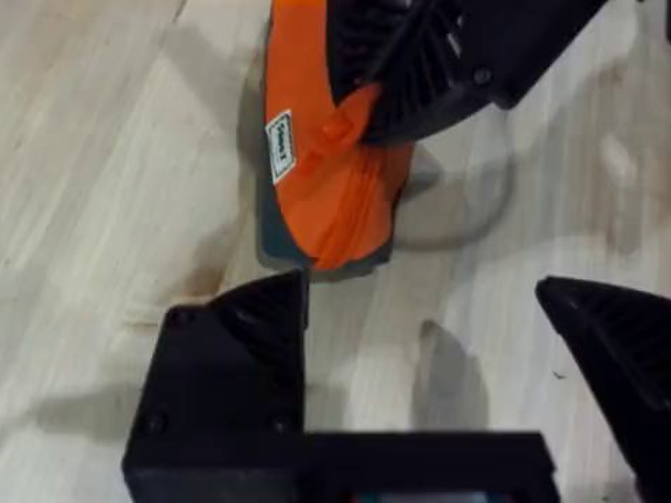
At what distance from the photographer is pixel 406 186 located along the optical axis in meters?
0.35

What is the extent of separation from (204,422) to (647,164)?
16.07 inches

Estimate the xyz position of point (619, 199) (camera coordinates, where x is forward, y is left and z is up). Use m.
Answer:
(0.392, -0.212, 0.039)

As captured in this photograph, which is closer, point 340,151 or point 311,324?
point 340,151

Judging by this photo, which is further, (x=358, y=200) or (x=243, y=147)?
(x=243, y=147)

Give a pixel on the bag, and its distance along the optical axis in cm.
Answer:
(336, 210), 23.8 cm

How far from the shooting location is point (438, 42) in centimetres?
17.9

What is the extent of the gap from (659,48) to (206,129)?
15.78 inches

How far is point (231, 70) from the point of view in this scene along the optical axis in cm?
35.7

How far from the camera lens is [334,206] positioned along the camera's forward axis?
238 millimetres

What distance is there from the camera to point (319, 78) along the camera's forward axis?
0.26m

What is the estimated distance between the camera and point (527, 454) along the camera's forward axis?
0.340ft

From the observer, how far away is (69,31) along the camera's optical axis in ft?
1.11

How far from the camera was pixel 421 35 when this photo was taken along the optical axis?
0.608ft

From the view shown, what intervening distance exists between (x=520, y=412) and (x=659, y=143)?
257mm

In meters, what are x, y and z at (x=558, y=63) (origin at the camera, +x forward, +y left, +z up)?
(0.430, -0.183, 0.154)

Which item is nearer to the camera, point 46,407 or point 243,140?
point 46,407

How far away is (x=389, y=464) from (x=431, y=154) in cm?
29.3
